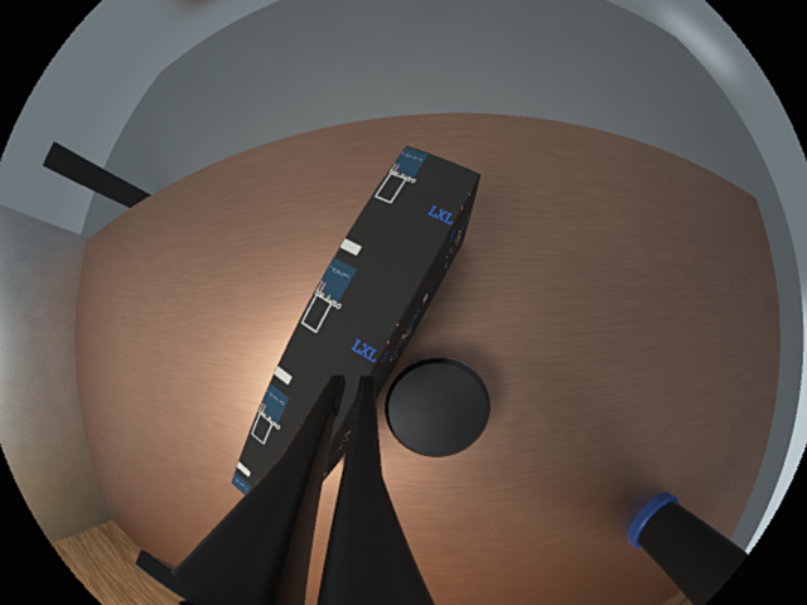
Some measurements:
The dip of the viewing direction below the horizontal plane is 80 degrees.
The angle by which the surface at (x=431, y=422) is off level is 0 degrees.
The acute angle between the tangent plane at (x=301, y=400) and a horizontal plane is 0 degrees.
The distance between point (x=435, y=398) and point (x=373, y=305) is 10.5 centimeters.
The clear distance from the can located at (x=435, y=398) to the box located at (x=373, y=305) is 0.7 centimeters.
